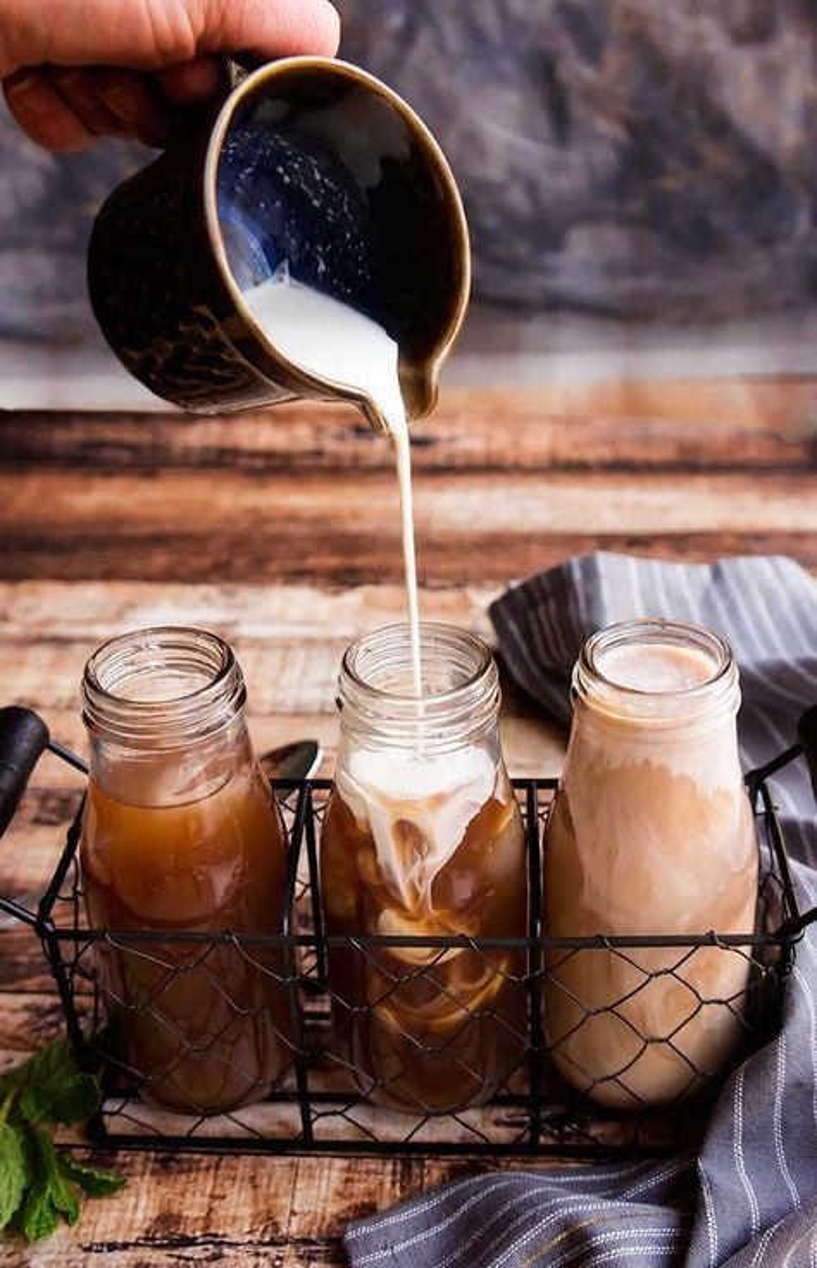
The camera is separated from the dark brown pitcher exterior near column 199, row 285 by 0.595 m.
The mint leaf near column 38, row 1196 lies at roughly 0.666 m from the camera.
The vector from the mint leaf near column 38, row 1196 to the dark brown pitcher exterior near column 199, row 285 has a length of 0.274 m.
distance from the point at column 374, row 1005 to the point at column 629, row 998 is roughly 0.076 m
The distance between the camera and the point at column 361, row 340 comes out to 0.677 m.
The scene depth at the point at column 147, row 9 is 0.675 m.
